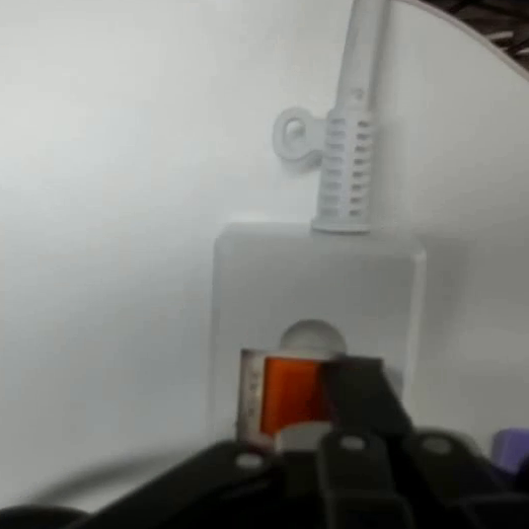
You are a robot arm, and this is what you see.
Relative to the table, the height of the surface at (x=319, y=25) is 0.000 m.
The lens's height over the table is 0.208 m.
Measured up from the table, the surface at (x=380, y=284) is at 0.040 m.
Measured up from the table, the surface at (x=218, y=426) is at 0.040 m.
